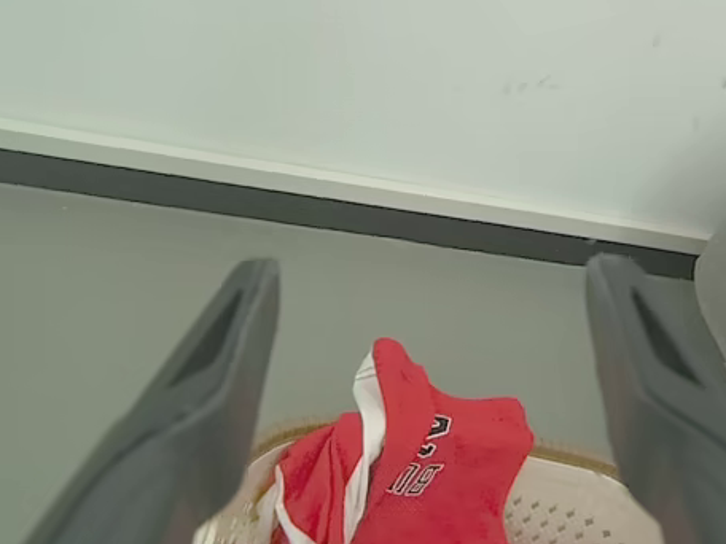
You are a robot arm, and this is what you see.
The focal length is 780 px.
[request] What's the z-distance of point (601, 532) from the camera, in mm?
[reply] That's 504mm.
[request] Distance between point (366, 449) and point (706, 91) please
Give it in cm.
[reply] I'd say 50.7cm.
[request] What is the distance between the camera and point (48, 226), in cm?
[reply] 72.1cm.
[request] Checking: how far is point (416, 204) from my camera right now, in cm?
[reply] Looks like 77.2cm.
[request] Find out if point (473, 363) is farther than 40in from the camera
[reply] No
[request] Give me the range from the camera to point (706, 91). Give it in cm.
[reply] 71.3cm or so.
